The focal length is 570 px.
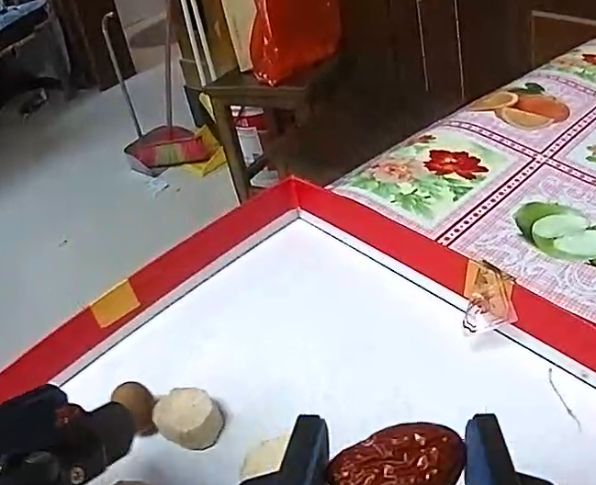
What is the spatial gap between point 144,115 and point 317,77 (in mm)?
1734

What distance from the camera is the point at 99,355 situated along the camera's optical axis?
27.9cm

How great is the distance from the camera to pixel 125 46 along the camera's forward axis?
341.8cm

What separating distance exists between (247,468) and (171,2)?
209.8 centimetres

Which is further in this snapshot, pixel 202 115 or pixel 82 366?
pixel 202 115

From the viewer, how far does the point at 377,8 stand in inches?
52.92

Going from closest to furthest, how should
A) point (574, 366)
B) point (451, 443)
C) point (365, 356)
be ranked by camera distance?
1. point (451, 443)
2. point (574, 366)
3. point (365, 356)

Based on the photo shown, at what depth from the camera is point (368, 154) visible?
1080mm

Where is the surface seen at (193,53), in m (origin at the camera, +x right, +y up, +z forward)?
(-0.406, 0.703, 2.018)

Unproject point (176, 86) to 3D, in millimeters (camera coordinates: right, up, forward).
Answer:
(-560, 701, 2460)

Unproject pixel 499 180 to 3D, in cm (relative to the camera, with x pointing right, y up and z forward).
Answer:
(12.6, 4.1, 34.2)

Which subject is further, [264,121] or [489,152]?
[264,121]

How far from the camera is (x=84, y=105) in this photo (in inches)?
129.93

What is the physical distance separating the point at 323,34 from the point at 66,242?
1.23 m

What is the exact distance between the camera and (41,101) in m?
3.60

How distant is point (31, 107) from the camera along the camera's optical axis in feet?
11.75

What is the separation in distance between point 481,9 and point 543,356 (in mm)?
1273

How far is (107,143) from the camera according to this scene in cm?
265.5

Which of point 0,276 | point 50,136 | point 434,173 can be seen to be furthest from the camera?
point 50,136

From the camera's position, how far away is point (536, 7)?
3.863 ft

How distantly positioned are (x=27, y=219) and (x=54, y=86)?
1778mm

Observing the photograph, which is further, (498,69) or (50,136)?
(50,136)

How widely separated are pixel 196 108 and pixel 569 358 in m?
2.29
